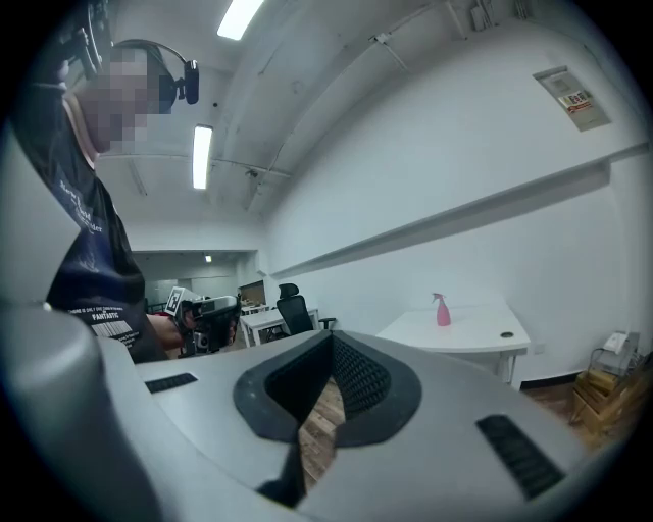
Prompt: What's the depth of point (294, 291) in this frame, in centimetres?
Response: About 203.7 cm

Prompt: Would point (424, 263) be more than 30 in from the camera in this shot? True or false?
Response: True

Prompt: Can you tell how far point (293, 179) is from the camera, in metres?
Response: About 2.512 m

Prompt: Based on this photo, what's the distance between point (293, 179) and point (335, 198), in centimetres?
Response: About 125.5 cm

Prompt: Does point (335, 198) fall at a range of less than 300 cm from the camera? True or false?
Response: True

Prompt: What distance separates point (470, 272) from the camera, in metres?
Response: About 0.903 m

